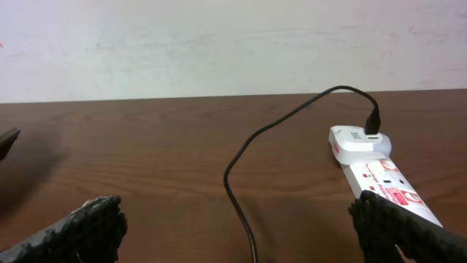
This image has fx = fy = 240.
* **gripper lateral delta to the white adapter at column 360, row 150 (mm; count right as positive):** +167
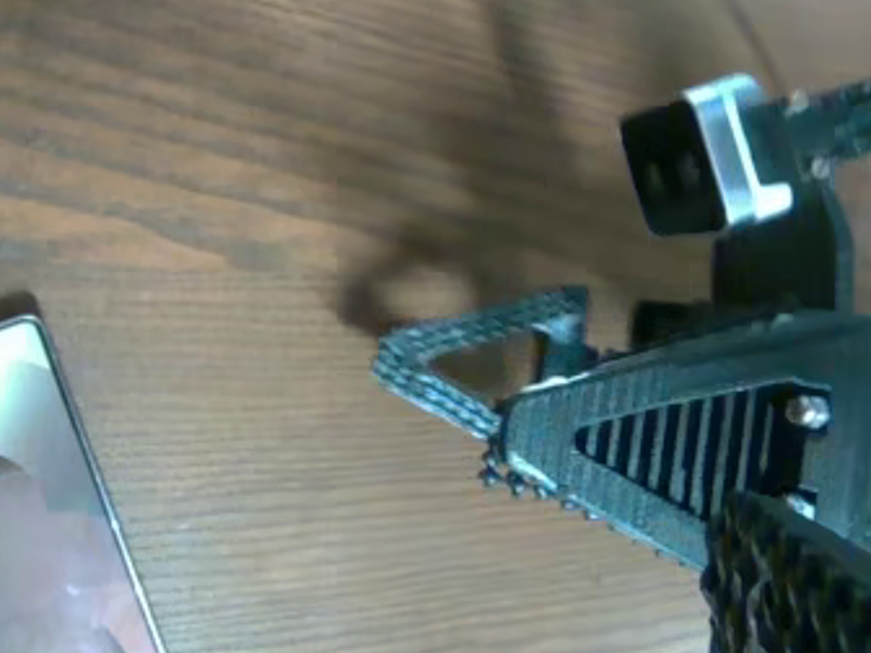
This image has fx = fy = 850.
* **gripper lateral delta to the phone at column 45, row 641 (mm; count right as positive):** -84
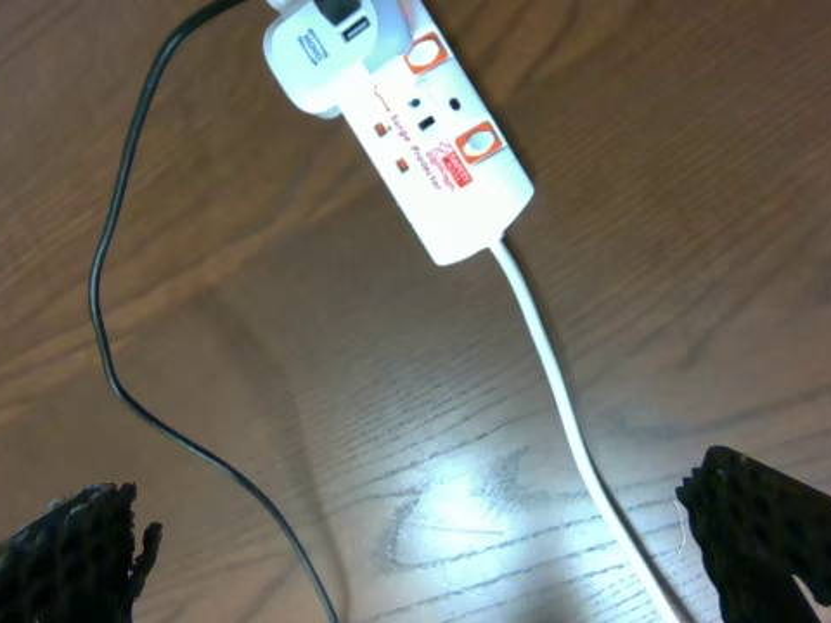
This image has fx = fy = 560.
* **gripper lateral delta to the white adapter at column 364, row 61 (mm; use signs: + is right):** -14
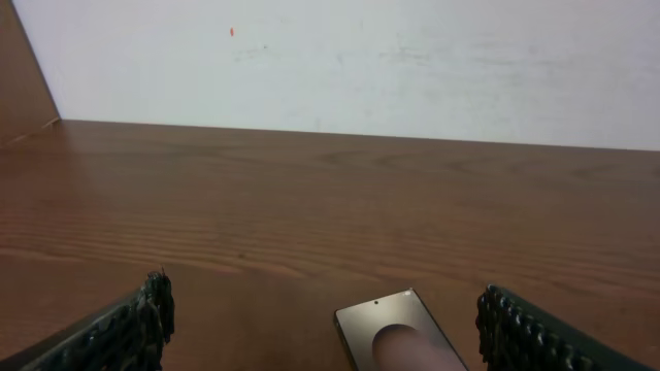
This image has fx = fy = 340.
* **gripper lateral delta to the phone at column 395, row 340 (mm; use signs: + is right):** +49
